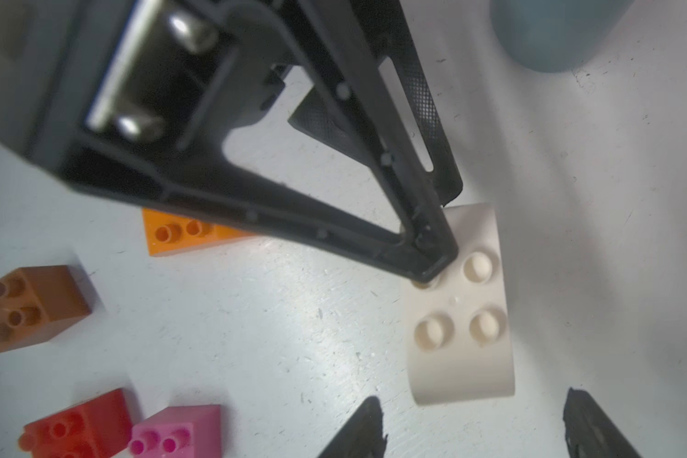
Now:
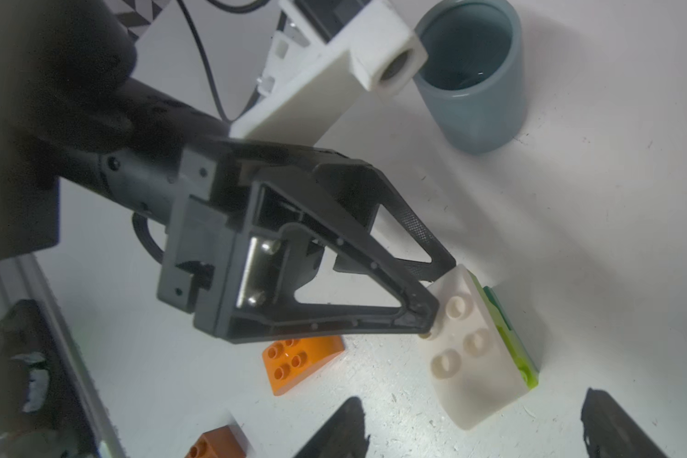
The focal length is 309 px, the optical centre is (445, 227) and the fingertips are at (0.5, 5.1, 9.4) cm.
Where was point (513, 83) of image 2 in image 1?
out of view
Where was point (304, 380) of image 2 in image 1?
[200, 251]
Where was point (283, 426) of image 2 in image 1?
[156, 295]
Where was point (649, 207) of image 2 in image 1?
[671, 226]
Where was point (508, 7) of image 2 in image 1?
out of view
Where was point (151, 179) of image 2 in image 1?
out of view
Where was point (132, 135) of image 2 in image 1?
out of view
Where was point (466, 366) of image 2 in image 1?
[459, 344]
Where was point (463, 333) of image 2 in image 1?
[473, 306]
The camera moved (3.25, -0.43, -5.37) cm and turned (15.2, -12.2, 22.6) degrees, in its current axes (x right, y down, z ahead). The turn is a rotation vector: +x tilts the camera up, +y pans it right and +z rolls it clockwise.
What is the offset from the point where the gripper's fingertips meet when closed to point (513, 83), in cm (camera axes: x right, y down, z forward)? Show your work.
In image 1: out of view, so can't triangulate
Estimated depth: about 20.1 cm
Right of the camera: about 4.4 cm
Down from the camera: about -8.8 cm
Offset = (right, down, depth) - fingertips = (4.4, -8.8, 20.1) - (0.5, 5.1, 9.4) = (3.9, -13.9, 10.7) cm
Between the fingers? no
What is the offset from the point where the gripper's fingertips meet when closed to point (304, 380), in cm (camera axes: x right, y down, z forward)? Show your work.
In image 1: (200, 251)
Lens distortion: small, but non-square pixels can throw off triangulation
Estimated depth: about 23.8 cm
Right of the camera: about -10.9 cm
Down from the camera: about 11.0 cm
Offset = (right, down, depth) - fingertips = (-10.9, 11.0, 23.8) - (0.5, 5.1, 9.4) = (-11.4, 5.9, 14.4) cm
Between the fingers? no
